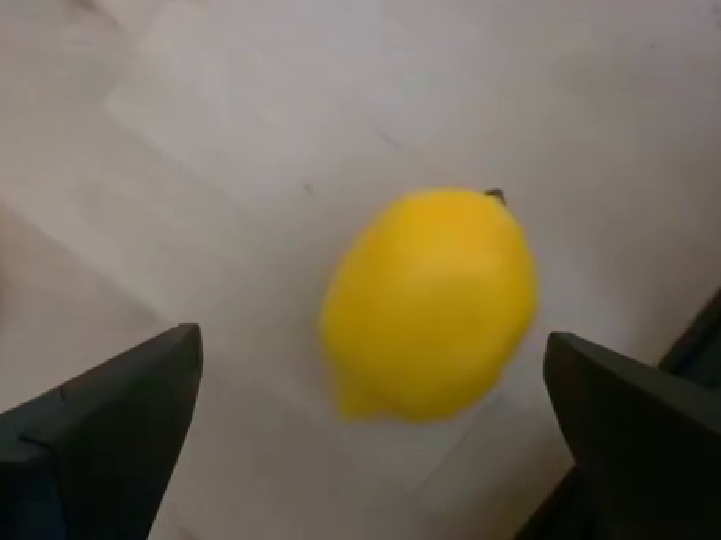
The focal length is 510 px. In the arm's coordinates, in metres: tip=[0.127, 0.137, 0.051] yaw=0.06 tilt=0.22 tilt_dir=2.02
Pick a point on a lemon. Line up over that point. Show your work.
Lemon: pixel (431, 302)
Spot straight below the gripper: (379, 320)
Gap right in the image ≈ 0.012 m
Gap up in the image ≈ 0.005 m
Image right, in the arm's axes = (cos(yaw), sin(yaw)) = (cos(0.06), sin(0.06)) = (0.998, 0.060)
Image up, in the arm's axes = (-sin(yaw), cos(yaw)) = (-0.060, 0.998)
Move = gap right × image right + gap up × image up = 0.012 × (0.998, 0.060) + 0.005 × (-0.060, 0.998) = (0.012, 0.006) m
New position = tip + move = (0.127, 0.137) + (0.012, 0.006) = (0.139, 0.143) m
Distance to move = √(0.012² + 0.006²) = 0.013 m
Lined up to begin with (within 0.02 m)? 0.013 < 0.02, so yes
